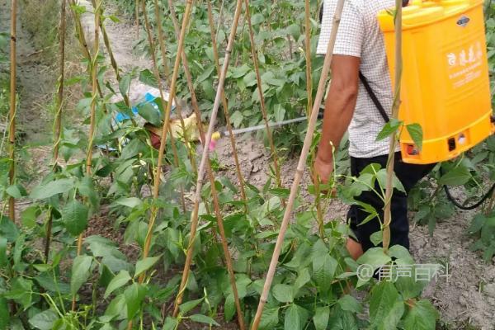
- What is the true 3D distance from the green leaf at (52, 189) to the black shoulder strap at (374, 97)? A rough figure will do.
- ~1.0 m
- What depth would a depth sensor at the camera report for the green leaf at (52, 189)? A rough figure will do.
- ~2.3 m
- ok so the spray lance at (253, 129) and the dark trousers at (378, 204), which one is further away from the camera in this shot
- the spray lance
- In this picture, how far from the camera is the black shoulder strap at (374, 97)? A rough figure will do.
- ~2.6 m
